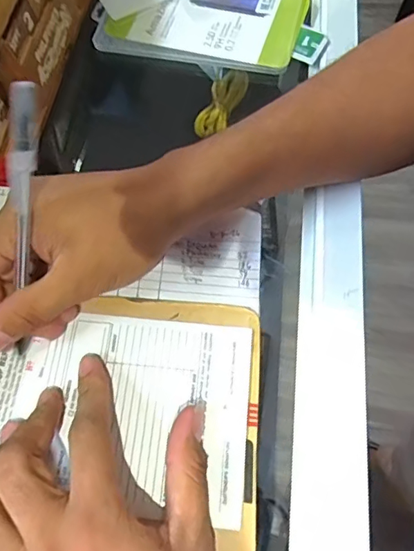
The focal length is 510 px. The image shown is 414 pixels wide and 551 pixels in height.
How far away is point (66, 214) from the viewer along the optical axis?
0.830ft

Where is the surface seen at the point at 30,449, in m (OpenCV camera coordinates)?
(-0.083, 0.081, 0.244)

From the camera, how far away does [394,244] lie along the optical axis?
1504 mm

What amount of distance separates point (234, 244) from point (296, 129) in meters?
0.084

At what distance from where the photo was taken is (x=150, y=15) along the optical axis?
42.5 cm

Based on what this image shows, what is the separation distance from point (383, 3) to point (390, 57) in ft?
6.382

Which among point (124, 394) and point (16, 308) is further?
point (124, 394)

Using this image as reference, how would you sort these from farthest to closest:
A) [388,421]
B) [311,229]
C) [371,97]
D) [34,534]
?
1. [388,421]
2. [311,229]
3. [371,97]
4. [34,534]

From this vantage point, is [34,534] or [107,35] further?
[107,35]

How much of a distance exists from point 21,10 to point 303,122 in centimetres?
23.3

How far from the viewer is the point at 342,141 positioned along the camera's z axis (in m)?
0.306

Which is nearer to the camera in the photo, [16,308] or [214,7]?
[16,308]

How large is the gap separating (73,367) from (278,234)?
0.340m

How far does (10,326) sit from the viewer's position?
0.257m

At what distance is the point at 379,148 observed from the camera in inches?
12.60

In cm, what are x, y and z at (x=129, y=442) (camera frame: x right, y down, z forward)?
(-4.2, 9.0, 28.4)

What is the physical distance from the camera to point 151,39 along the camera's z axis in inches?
16.49

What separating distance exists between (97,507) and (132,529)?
1.8cm

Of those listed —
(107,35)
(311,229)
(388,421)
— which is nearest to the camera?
(311,229)

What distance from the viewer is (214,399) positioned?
294 mm

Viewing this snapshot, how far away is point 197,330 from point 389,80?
0.612 feet

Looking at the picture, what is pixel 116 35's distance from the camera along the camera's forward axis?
42.4 centimetres

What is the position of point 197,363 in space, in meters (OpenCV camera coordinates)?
(-0.006, 0.051, 0.302)
